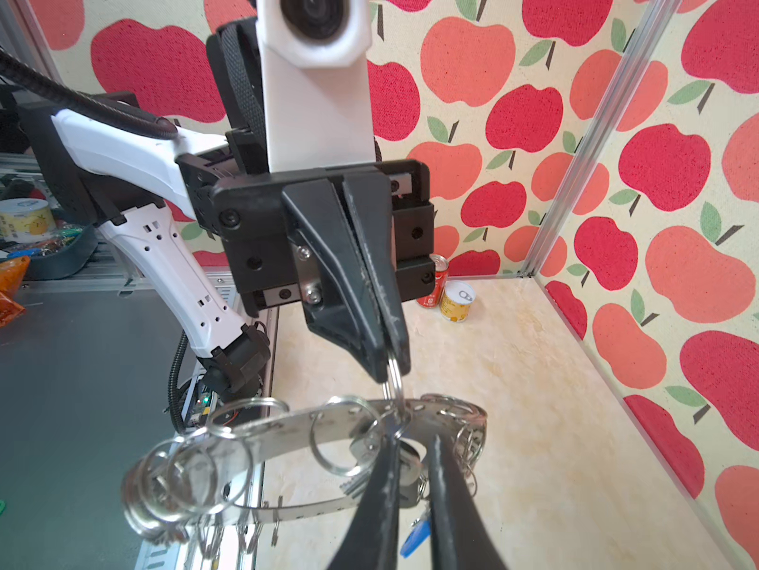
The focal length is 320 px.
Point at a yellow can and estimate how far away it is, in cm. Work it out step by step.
Location: (458, 298)
Edge pixels: (447, 319), (464, 282)
Apparent span = √((464 - 447)² + (319 - 282)²) = 41 px
True span ≈ 9.4 cm
Depth = focal length · true span / apparent span = 320 · 9.4 / 41 = 73.4 cm
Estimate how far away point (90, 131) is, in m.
0.28
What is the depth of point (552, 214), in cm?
88.5
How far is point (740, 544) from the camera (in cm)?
52.9
